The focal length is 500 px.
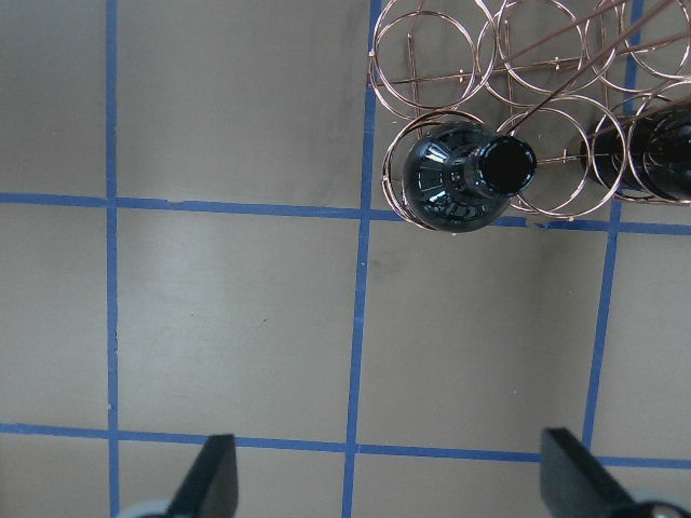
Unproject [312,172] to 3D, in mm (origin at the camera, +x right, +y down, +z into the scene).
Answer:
(-37, -79, 472)

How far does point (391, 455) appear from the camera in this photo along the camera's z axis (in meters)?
0.509

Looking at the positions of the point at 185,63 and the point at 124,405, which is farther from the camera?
the point at 124,405

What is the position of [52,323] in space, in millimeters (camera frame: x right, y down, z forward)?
(-298, 67, 496)

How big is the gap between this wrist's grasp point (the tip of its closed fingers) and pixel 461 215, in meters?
0.179

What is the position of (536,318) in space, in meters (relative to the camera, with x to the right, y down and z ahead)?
(0.180, 0.062, 0.487)

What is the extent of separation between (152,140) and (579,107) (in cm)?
39.9

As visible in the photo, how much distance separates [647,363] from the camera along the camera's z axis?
1.611 feet

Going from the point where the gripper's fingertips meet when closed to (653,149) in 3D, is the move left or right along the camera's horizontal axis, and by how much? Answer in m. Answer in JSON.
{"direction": "right", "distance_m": 0.197}

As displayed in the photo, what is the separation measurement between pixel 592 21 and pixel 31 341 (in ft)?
2.030

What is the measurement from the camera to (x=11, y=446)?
20.26 inches

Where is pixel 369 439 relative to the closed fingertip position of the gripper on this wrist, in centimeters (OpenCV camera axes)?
(0.7, 12.7, 34.7)

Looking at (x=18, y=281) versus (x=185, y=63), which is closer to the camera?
(x=185, y=63)

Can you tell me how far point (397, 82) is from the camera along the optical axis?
458mm

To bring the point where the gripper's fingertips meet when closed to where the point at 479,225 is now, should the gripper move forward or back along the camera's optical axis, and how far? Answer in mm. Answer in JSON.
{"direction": "forward", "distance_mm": 159}

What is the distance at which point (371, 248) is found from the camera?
481 millimetres

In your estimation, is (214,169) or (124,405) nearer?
(214,169)

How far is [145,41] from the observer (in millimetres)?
459

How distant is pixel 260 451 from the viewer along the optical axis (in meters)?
0.511

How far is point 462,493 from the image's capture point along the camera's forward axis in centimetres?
51.3

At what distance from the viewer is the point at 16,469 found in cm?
51.8

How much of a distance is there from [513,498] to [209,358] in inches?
13.44

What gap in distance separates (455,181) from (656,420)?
0.390 metres

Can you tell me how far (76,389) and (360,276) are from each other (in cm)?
31.0

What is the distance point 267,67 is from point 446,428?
392 mm
